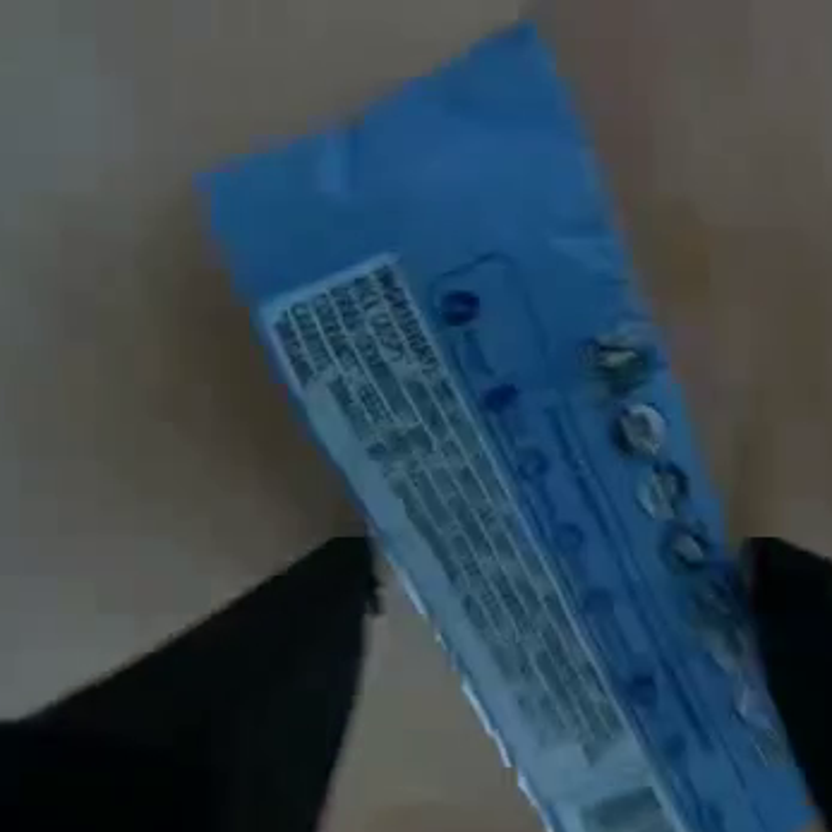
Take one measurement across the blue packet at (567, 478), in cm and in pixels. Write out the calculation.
Actual span ≈ 4.5 cm
Opposite edges: (392, 558), (687, 424)
Apparent span = √((687 - 392)² + (558 - 424)²) = 324 px
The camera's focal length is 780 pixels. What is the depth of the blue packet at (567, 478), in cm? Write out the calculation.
Distance = focal length × actual span / apparent span = 780 × 4.5 / 324 = 10.8 cm
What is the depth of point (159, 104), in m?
0.089
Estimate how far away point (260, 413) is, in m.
0.105
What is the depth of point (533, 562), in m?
0.107
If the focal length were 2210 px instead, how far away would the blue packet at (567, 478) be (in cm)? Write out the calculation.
Distance = focal length × actual span / apparent span = 2210 × 4.5 / 324 = 30.7 cm
